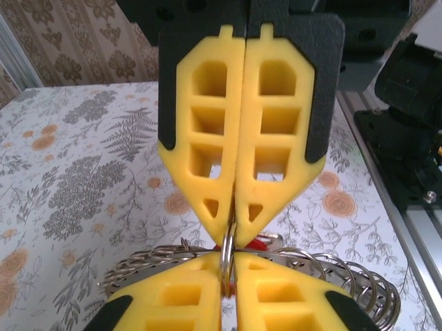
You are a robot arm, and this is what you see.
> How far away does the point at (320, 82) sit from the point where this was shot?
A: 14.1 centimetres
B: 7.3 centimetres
B
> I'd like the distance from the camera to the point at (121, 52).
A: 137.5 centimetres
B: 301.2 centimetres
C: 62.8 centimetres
C
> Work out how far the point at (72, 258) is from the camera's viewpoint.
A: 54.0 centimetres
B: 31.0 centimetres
B
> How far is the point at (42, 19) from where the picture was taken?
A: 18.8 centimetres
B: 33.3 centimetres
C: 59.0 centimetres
C
